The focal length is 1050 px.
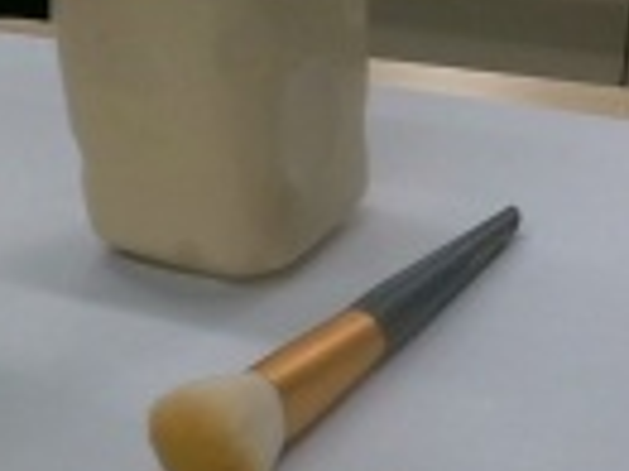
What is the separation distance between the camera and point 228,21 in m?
0.296

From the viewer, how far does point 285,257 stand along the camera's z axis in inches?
13.15

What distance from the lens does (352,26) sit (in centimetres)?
34.1

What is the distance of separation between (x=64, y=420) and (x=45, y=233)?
0.123 meters

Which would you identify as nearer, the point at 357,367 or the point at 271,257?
the point at 357,367

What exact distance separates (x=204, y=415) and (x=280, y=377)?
0.102ft

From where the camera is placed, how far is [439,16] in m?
1.645

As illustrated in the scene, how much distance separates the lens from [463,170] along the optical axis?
0.413m

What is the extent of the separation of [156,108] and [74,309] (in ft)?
0.226

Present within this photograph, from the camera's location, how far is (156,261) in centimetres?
35.5

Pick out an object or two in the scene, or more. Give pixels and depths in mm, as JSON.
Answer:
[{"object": "cup", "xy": [213, 74], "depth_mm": 302}]

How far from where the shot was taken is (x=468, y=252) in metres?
0.328

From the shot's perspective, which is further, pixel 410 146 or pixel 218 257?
pixel 410 146

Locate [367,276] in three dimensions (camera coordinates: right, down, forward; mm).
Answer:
(16, 14, 338)

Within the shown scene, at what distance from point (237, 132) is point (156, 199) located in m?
0.041

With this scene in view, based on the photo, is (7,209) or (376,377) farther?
(7,209)

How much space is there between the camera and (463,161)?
0.423 meters

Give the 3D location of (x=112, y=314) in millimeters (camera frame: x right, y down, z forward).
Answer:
(-64, 25, 325)
